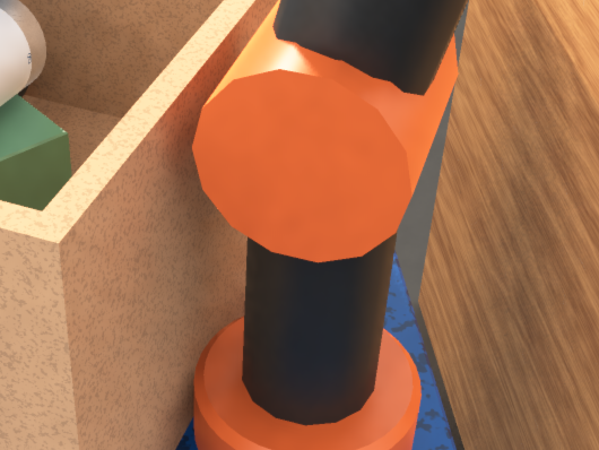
the point at column 149, row 60 camera depth = 24.5in
the point at column 468, row 149 farther than the point at column 365, row 310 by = 33.6in
less depth (the point at column 468, row 67 vs the point at column 60, row 180) = the point at column 60, row 180
the point at column 146, row 85 distance to camera = 25.0in
the point at column 113, row 446 z-depth = 15.4in
the point at column 113, row 446 / the point at column 365, row 310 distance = 4.0in
distance between the point at column 468, row 149 and the point at column 60, row 180 = 30.5in
spatial distance the point at column 468, row 67 to the point at column 146, row 85 = 26.9in
